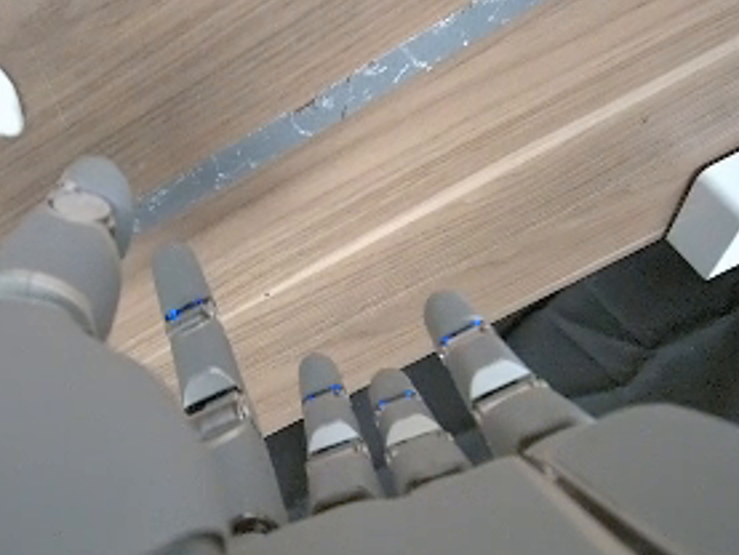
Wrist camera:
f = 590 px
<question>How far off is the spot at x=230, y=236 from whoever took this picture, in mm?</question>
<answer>Close to 305mm.</answer>
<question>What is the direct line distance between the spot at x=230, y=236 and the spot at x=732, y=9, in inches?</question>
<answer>It comes to 11.2in.</answer>
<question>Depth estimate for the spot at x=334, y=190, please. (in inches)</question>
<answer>About 12.7in.</answer>
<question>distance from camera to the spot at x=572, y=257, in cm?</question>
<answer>Approximately 51.0cm.</answer>
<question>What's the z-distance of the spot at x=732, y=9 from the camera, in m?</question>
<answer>Close to 0.385m.</answer>
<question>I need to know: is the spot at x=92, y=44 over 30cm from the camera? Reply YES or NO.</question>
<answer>NO</answer>
